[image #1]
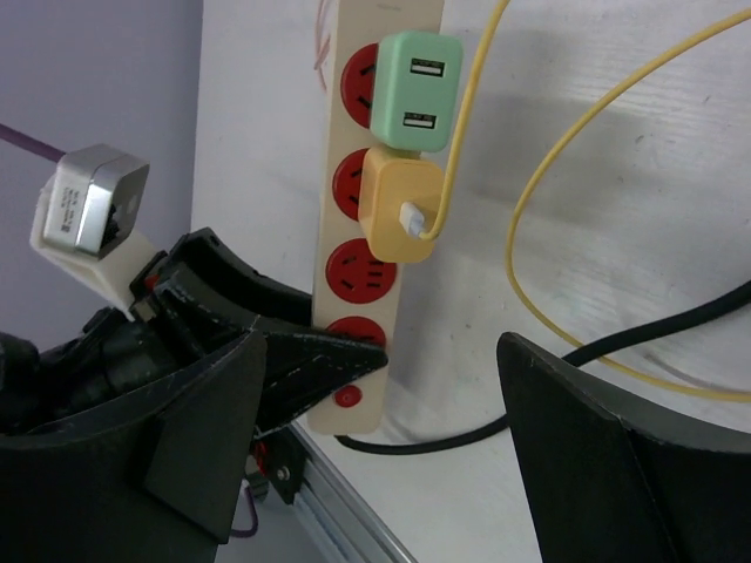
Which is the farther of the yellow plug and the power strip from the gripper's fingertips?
power strip
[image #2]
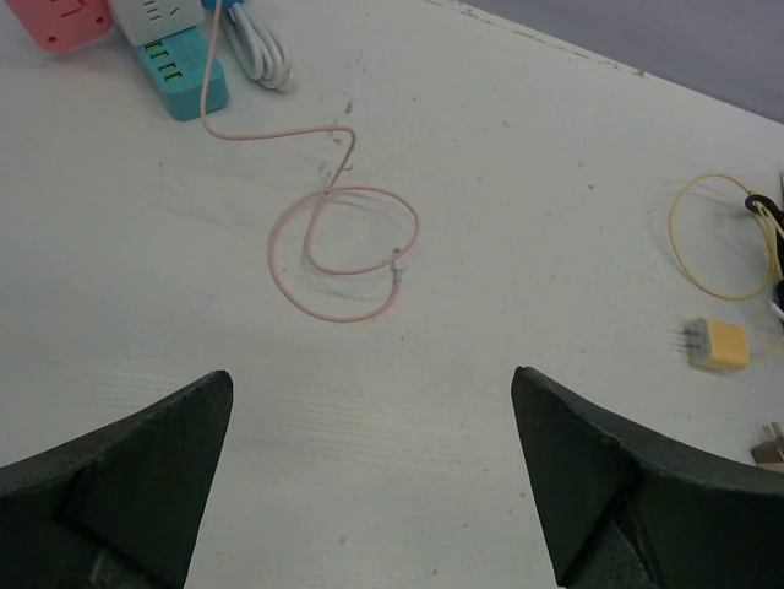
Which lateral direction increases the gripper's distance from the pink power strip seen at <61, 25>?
right
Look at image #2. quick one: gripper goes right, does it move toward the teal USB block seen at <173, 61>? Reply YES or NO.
NO
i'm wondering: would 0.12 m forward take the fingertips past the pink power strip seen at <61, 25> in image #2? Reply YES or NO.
NO
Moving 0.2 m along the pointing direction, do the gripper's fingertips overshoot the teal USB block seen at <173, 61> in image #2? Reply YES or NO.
NO
